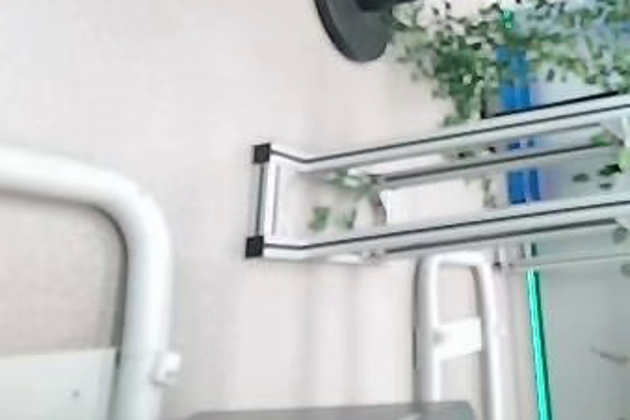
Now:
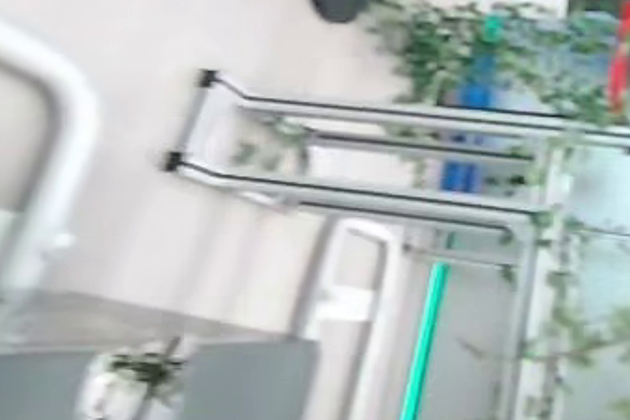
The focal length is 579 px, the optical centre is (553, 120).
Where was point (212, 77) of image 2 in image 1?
[268, 150]
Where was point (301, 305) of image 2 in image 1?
[417, 353]
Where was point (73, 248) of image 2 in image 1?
[183, 367]
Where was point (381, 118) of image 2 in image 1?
[439, 145]
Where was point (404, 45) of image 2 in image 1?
[435, 66]
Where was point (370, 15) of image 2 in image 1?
[396, 45]
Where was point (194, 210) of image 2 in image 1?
[288, 290]
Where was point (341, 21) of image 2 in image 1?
[370, 58]
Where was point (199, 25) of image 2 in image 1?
[237, 100]
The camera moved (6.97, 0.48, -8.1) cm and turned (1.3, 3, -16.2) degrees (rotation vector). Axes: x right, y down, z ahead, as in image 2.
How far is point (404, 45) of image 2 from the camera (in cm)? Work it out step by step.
Match in image 1: (435, 66)
Lens distortion: small
Without the rotation = (435, 66) rotated by (-1.3, -3, 16.2) degrees = (422, 43)
Parallax in x = 422 - 404 = 18 px
Pixels from centre = 422 - 553 = -131 px
Depth = (focal length × move right - pixels from centre × move ahead) / parallax = (579 × 6.97 - (-131) × (-8.1)) / 18 = (4035.63 - 1061.1) / 18 = 2974.53 / 18 = 165.3 cm
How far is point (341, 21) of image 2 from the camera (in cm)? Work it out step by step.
Match in image 1: (370, 58)
Lens distortion: small
Without the rotation = (370, 58) rotated by (-1.3, -3, 16.2) degrees = (360, 17)
Parallax in x = 360 - 341 = 19 px
Pixels from centre = 360 - 553 = -193 px
Depth = (focal length × move right - pixels from centre × move ahead) / parallax = (579 × 6.97 - (-193) × (-8.1)) / 19 = (4035.63 - 1563.3) / 19 = 2472.33 / 19 = 130.1 cm
